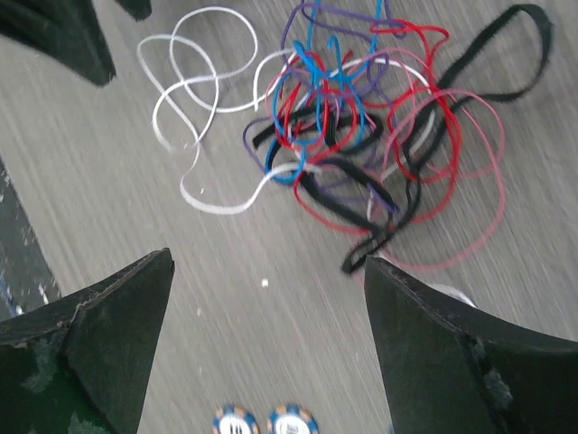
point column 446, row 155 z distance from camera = 9.3 inches
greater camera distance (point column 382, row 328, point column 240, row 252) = point column 240, row 252
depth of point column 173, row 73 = 10.8 inches
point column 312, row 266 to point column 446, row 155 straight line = 4.3 inches
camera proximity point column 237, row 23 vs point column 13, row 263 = point column 237, row 23
